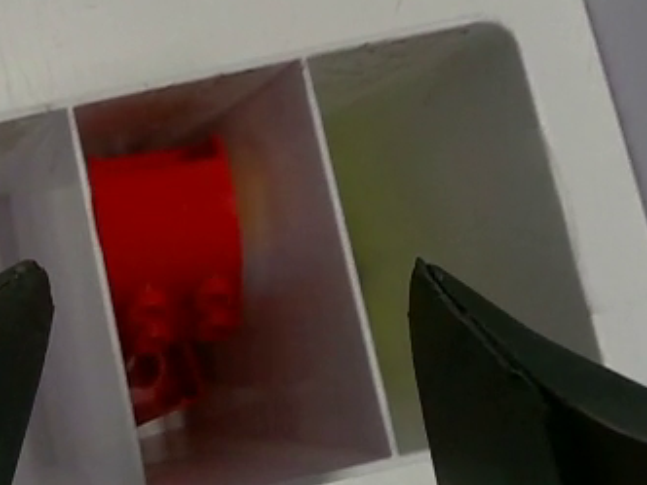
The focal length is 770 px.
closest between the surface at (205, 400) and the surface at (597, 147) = the surface at (205, 400)
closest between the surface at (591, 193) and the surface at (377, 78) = the surface at (377, 78)
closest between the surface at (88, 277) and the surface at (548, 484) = the surface at (548, 484)
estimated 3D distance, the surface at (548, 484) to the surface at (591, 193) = 32.7 cm
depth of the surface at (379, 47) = 18.2 cm
